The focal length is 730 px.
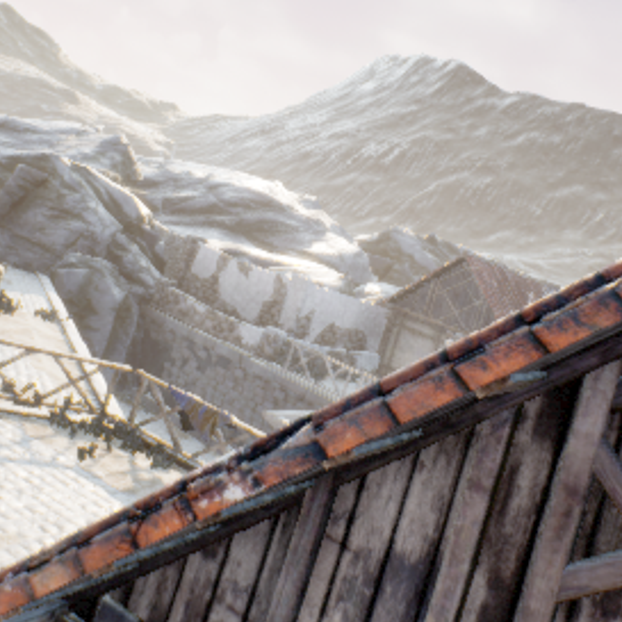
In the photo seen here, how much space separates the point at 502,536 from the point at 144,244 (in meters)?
31.0

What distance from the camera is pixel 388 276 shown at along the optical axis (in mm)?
48712

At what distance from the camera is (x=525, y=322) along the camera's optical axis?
1.85m

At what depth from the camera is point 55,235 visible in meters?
29.5

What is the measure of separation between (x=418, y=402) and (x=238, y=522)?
1.20 m

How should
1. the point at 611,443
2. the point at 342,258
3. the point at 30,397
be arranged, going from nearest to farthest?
the point at 611,443 → the point at 30,397 → the point at 342,258

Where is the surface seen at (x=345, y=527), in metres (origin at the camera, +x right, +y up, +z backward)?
(0.12, -0.72, -2.73)

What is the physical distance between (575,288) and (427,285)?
27855 millimetres

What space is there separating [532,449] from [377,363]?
28161mm

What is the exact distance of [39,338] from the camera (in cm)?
1998

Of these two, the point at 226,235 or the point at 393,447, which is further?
the point at 226,235

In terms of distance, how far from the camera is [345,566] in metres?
2.73

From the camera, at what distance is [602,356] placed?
2.32 metres

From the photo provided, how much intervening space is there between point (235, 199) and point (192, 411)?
94.6 ft

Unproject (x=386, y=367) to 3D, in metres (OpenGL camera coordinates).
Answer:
(3.08, -2.05, -30.39)

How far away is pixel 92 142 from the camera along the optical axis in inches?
1488

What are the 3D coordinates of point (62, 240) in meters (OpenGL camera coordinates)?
(-9.90, 3.02, -29.45)

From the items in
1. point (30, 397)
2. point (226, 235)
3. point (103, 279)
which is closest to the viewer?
point (30, 397)

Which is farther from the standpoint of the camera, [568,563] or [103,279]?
[103,279]

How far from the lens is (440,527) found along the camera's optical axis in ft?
8.45

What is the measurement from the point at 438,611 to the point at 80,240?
2907cm

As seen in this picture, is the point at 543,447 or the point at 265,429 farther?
the point at 265,429

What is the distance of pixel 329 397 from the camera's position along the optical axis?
80.5 ft
